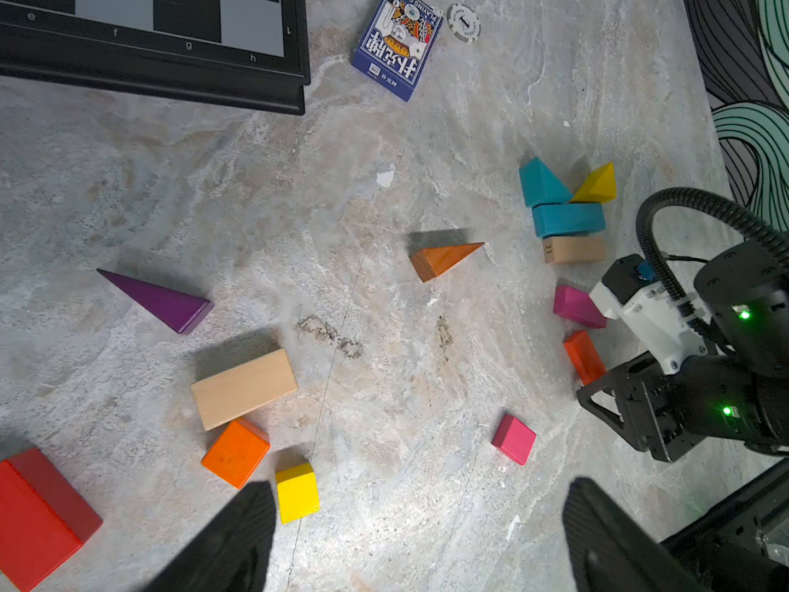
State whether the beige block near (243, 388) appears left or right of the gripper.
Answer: Left
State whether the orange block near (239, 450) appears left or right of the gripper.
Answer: Left
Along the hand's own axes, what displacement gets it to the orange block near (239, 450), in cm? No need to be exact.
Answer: Left 11 centimeters, down 10 centimeters and forward 10 centimeters
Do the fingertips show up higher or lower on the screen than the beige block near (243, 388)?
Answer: Lower
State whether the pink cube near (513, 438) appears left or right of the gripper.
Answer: Right
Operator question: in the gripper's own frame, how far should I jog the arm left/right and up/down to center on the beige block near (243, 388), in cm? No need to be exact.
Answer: Left 11 centimeters and down 7 centimeters
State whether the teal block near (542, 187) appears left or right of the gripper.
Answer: Right
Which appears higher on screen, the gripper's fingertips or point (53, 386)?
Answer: Point (53, 386)
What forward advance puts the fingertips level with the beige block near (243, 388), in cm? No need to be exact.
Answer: 12 centimeters
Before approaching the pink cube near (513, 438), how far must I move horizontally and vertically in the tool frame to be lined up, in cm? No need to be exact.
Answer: Right 9 centimeters and down 17 centimeters
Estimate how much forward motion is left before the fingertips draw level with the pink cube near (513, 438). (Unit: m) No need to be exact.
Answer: 0.17 meters
